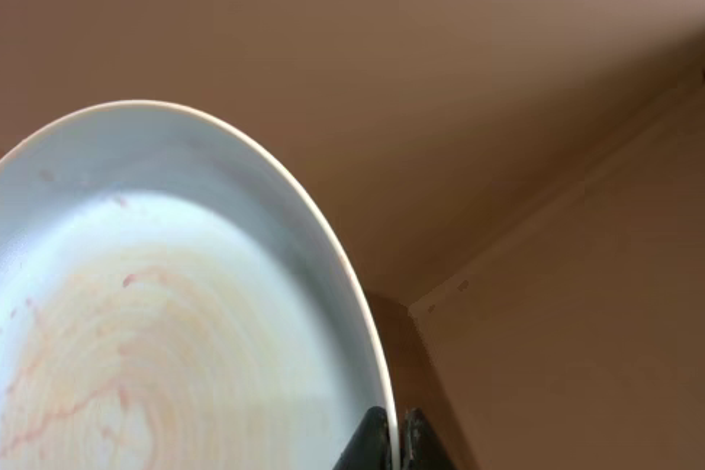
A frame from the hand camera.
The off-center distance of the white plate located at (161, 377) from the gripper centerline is 63 mm left.
